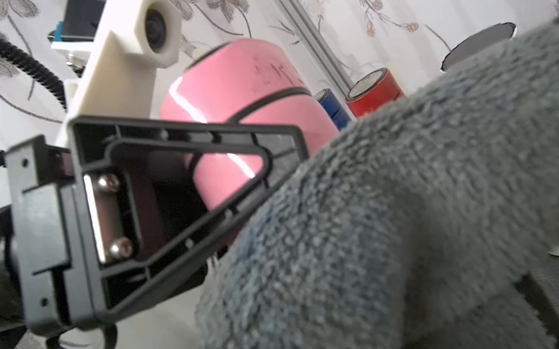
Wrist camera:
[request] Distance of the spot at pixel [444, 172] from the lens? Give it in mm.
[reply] The depth is 57 millimeters.
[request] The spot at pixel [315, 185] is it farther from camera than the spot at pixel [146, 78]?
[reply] Nope.
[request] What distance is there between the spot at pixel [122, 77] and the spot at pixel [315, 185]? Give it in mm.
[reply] 135 millimeters or so.
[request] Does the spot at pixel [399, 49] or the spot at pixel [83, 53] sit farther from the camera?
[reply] The spot at pixel [399, 49], by depth.
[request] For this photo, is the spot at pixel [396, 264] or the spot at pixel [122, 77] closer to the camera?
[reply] The closer one is the spot at pixel [396, 264].
